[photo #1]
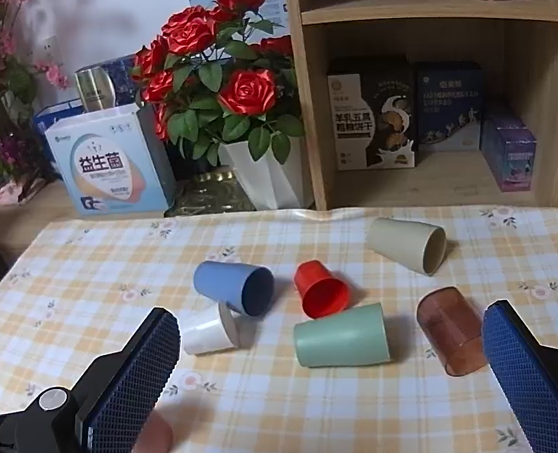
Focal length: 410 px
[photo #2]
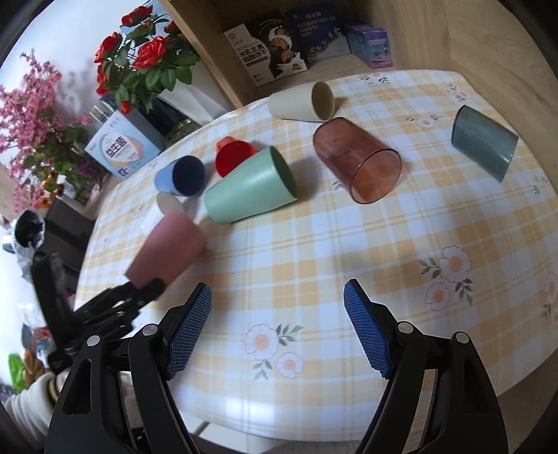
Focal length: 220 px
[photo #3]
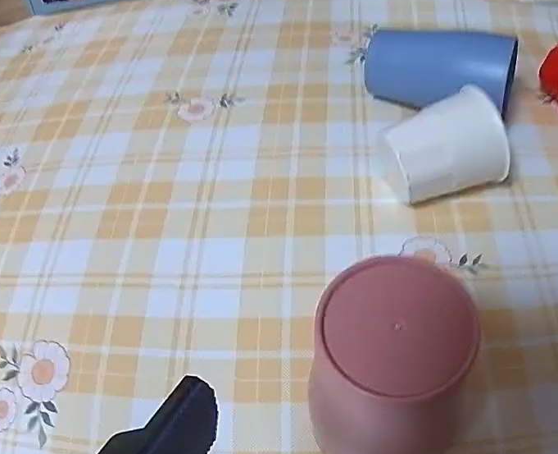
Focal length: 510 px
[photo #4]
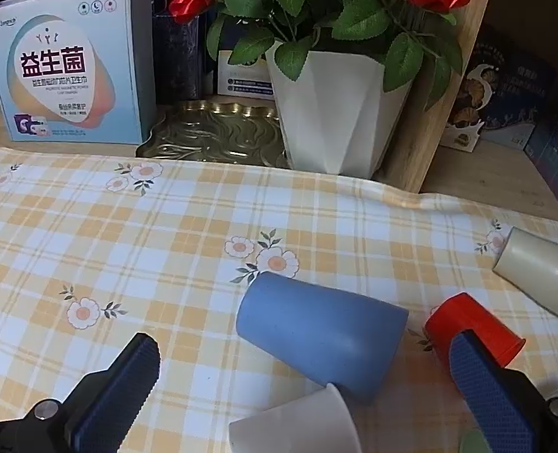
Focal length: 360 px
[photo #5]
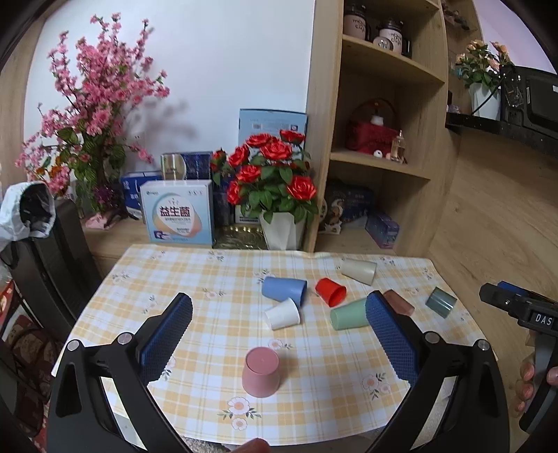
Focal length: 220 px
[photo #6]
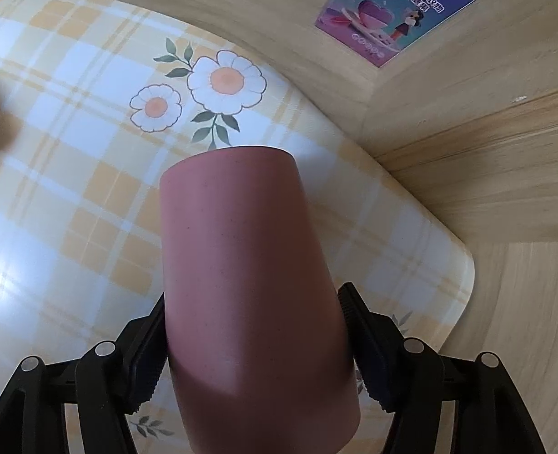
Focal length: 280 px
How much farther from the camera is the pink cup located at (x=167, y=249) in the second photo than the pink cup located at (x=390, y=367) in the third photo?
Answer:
0.080 metres
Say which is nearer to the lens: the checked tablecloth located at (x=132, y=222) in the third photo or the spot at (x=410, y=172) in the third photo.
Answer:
The spot at (x=410, y=172) in the third photo
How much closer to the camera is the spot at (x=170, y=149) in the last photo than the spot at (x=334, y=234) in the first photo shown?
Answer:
0.542 metres
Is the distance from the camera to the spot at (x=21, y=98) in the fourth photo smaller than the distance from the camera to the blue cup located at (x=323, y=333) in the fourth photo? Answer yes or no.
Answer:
No
